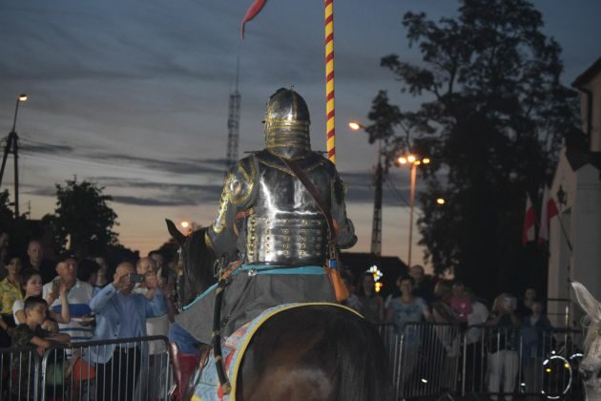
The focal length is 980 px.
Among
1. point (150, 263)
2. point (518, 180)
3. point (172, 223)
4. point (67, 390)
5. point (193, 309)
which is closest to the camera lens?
point (193, 309)

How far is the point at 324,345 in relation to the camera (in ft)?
18.4

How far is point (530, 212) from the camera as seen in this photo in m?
28.7

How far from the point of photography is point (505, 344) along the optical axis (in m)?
15.6

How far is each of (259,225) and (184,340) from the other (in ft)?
10.1

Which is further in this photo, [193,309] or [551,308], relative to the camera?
[551,308]

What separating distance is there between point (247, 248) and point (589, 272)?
885 inches

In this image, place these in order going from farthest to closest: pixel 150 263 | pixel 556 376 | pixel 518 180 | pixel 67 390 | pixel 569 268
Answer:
pixel 518 180 > pixel 569 268 > pixel 556 376 > pixel 150 263 > pixel 67 390

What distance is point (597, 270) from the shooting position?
2734 centimetres

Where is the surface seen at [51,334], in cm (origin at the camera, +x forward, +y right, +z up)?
(978, -247, -133)

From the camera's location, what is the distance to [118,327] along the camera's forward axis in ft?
35.2

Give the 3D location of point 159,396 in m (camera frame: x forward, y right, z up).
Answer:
(10.47, -1.50, -2.08)

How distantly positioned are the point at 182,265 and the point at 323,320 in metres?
2.26

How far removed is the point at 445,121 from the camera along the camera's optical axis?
45062 mm

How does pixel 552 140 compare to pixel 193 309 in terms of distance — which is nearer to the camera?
pixel 193 309

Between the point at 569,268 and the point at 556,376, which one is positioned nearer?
the point at 556,376

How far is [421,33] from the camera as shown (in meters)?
45.6

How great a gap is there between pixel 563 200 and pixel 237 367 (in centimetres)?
2440

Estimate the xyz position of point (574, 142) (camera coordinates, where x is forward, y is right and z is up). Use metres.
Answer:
(29.56, 8.24, 1.73)

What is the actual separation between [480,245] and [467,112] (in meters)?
6.50

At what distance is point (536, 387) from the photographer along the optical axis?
15.7 m

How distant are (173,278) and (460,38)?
38458mm

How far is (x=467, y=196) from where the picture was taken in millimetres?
43438
